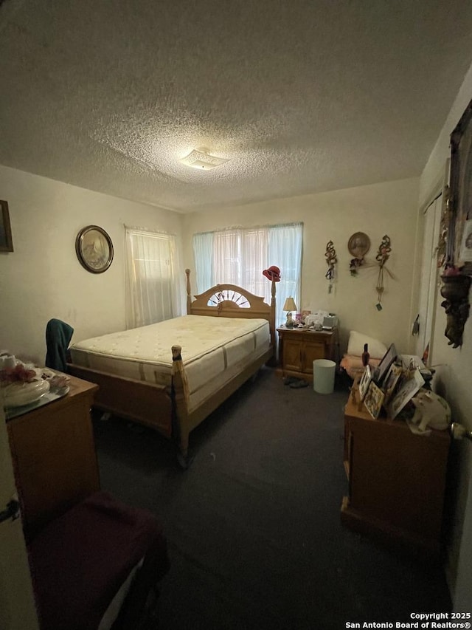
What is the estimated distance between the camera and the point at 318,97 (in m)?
1.56

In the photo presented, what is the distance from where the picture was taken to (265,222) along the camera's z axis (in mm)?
3928

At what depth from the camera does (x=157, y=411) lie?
6.52 feet

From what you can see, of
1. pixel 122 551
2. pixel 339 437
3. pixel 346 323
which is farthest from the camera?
pixel 346 323

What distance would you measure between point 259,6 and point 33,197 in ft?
9.39

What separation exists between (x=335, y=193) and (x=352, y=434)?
10.4 ft

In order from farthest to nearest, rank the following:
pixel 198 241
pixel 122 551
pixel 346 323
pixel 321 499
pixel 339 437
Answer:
pixel 198 241 → pixel 346 323 → pixel 339 437 → pixel 321 499 → pixel 122 551

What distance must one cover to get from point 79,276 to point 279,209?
9.60ft

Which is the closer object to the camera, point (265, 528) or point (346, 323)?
point (265, 528)

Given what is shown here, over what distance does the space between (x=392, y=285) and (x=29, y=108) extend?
381 cm

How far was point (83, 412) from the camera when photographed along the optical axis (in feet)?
4.15

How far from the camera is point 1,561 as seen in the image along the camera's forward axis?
466mm

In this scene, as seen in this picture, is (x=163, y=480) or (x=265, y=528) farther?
(x=163, y=480)

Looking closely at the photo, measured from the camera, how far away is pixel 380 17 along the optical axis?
42.1 inches

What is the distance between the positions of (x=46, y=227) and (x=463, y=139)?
3.63m

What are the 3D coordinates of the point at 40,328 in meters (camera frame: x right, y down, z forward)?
(-2.22, 0.15, 2.86)

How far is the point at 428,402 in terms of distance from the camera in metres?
1.19

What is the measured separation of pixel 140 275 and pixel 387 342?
12.0ft

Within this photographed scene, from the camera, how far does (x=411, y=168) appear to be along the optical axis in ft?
8.75

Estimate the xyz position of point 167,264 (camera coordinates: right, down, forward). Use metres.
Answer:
(-1.20, -0.88, 4.38)

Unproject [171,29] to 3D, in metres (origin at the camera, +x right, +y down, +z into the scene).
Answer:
(-0.29, -1.26, 1.11)

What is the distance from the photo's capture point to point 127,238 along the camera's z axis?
12.2 ft

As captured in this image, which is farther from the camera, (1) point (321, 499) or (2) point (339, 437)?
(2) point (339, 437)
